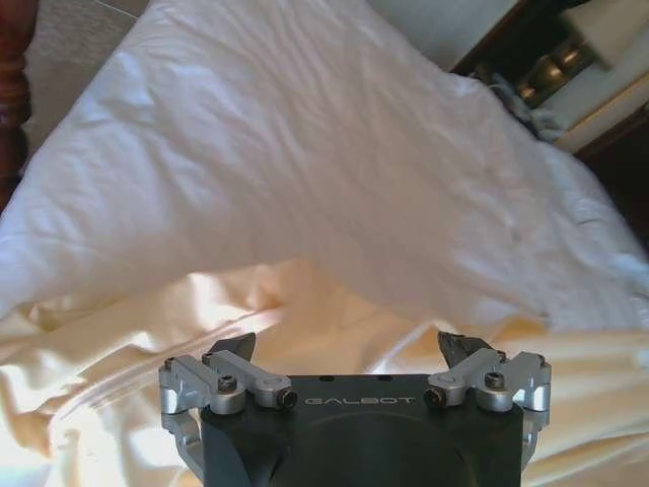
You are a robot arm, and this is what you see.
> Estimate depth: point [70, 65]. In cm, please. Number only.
131.1
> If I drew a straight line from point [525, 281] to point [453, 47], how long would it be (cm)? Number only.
321.5
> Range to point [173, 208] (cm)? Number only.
49.5
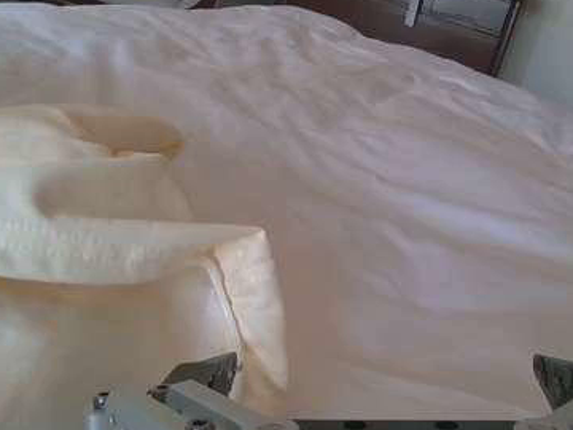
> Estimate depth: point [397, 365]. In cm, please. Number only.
32.5
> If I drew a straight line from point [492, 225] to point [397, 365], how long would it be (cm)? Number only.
25.8
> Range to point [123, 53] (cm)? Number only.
72.9
